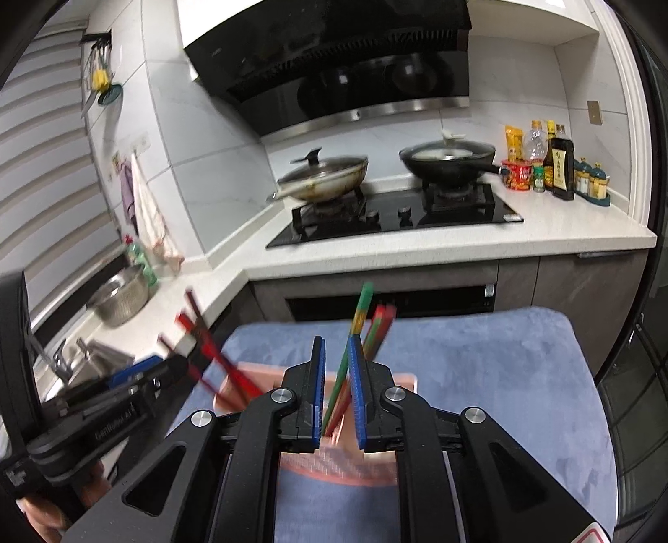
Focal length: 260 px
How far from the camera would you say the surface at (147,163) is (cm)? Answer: 61.8 centimetres.
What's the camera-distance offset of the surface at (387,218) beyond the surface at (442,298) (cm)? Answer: 12.0 centimetres.
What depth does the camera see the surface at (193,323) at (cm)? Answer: 23.0 centimetres.
